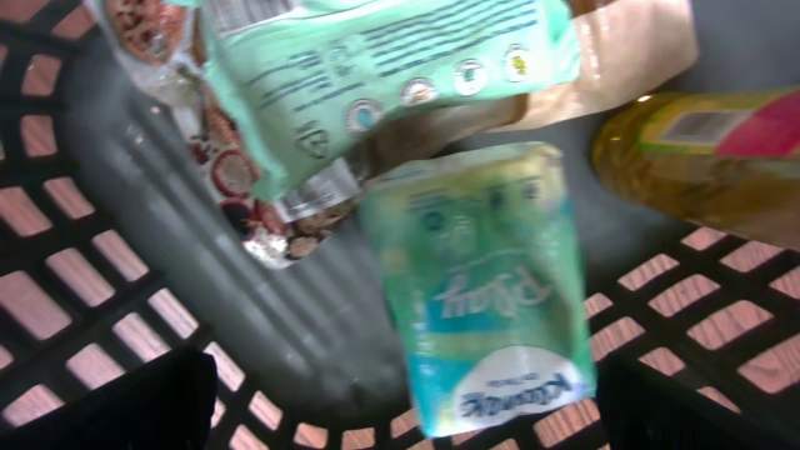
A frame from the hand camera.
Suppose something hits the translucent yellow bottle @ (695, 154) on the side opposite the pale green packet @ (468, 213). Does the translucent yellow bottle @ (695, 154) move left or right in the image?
Left

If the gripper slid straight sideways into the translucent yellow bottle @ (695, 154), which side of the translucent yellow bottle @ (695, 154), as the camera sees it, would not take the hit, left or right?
Right

